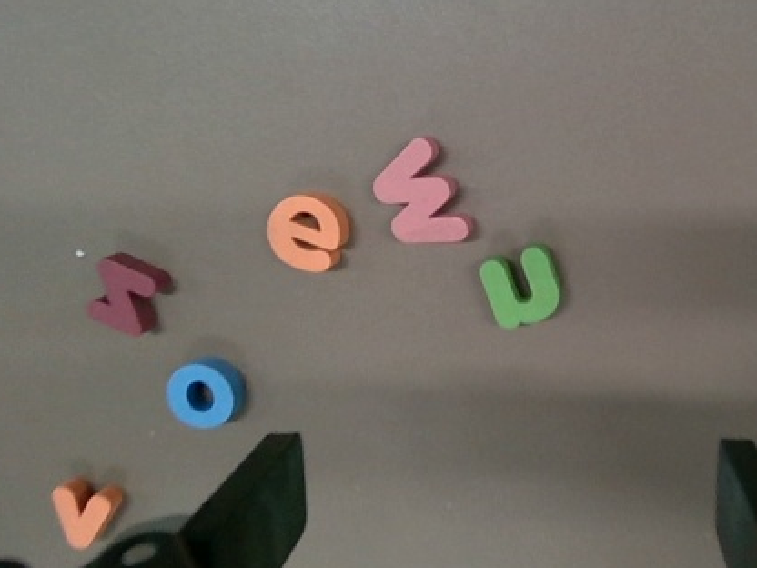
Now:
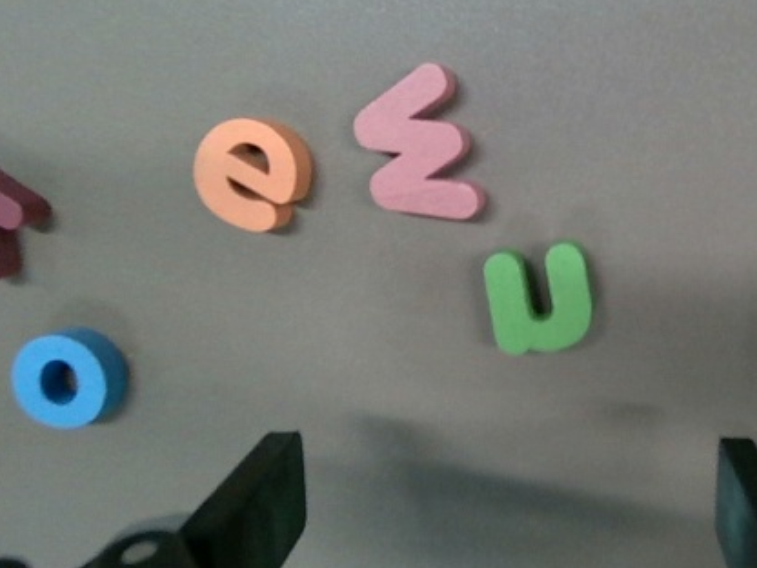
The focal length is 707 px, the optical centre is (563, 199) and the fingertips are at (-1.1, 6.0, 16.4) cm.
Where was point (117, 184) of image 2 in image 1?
[215, 253]
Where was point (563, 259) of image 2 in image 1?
[533, 257]
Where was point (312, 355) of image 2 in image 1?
[371, 352]
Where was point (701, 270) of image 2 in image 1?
[631, 248]
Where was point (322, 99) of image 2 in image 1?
[348, 172]
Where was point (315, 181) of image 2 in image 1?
[353, 229]
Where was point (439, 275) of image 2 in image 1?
[450, 282]
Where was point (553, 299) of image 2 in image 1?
[530, 285]
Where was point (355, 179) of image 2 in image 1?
[380, 224]
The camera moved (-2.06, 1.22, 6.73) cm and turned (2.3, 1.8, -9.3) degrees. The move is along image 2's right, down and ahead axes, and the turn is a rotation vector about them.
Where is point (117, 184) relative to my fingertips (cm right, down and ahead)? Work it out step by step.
Same point in image 1: (215, 253)
Lens distortion: small
With the camera's turn undone = (215, 253) rotated by (-2.3, -1.8, 9.3) degrees = (180, 223)
Disparity in x = 180 − 117 = 63 px
Pixels from centre = 180 − 563 = -383 px
Depth = (focal length × move right − pixels from centre × move ahead) / disparity = (707 × (-2.06) − (-383) × 6.73) / 63 = (-1456.42 − (-2577.59)) / 63 = 1121.17 / 63 = 17.8 cm
Right of the camera ≈ -11.4 cm
Down from the camera ≈ -0.4 cm
Offset = (right, down, depth) − fingertips = (-11.4, -0.4, 17.8) − (-1.1, 6.0, 16.4) = (-10.3, -6.4, 1.4) cm
Would the fingertips close on that exact spot? no
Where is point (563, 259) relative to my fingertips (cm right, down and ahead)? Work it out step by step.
Same point in image 1: (533, 257)
Lens distortion: small
With the camera's turn undone = (533, 257) rotated by (-2.3, -1.8, 9.3) degrees = (499, 278)
Disparity in x = 499 − 563 = -64 px
Pixels from centre = 499 − 563 = -64 px
Depth = (focal length × move right − pixels from centre × move ahead) / disparity = (707 × (-2.06) − (-64) × 6.73) / (-64) = (-1456.42 − (-430.72)) / (-64) = -1025.7 / (-64) = 16.0 cm
Right of the camera = (x − centre x) × depth / focal length = (563 − 563) × 16.0 / 707 = 0.0 cm
Down from the camera = (y − centre y) × depth / focal length = (259 − 199) × 16.0 / 707 = 1.4 cm
Offset = (right, down, depth) − fingertips = (0.0, 1.4, 16.0) − (-1.1, 6.0, 16.4) = (1.1, -4.6, -0.4) cm
Would the fingertips close on that exact spot? no
